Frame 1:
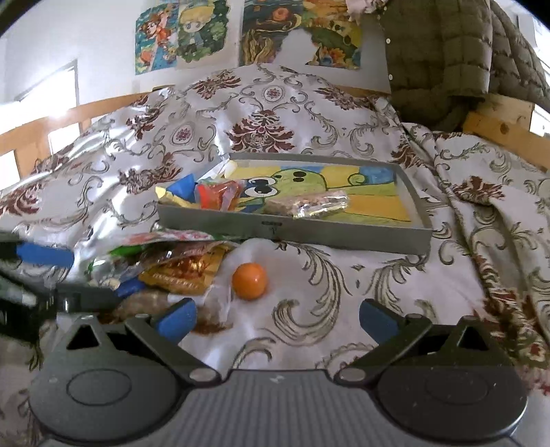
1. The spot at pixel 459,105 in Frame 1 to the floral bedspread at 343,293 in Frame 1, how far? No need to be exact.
25 inches.
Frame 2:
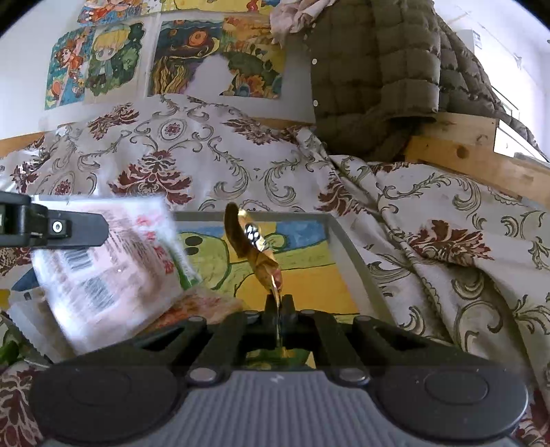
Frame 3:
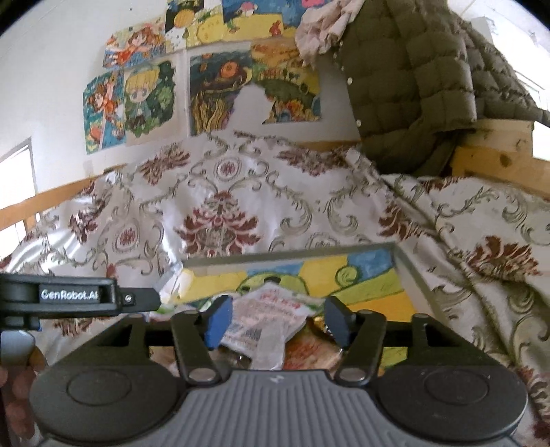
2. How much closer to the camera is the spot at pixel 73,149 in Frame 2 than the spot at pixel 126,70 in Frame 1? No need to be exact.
21 inches.
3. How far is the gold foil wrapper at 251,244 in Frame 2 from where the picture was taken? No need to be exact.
5 inches.
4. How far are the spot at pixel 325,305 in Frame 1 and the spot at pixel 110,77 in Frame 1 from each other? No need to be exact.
59 inches.
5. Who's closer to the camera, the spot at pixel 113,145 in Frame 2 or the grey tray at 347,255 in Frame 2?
The grey tray at 347,255 in Frame 2.
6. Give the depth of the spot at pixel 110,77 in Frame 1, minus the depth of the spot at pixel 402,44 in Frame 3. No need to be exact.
19 inches.
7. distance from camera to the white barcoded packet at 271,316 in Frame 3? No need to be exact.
10 inches.
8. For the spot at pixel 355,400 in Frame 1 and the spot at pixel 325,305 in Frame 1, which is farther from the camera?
The spot at pixel 325,305 in Frame 1.
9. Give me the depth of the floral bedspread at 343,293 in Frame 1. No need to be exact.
8 inches.
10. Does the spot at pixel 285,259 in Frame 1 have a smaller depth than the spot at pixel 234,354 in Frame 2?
No.
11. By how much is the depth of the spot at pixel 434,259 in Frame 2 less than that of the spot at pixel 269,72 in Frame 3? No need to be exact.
23 inches.
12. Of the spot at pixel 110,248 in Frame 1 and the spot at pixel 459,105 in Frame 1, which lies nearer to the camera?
The spot at pixel 110,248 in Frame 1.
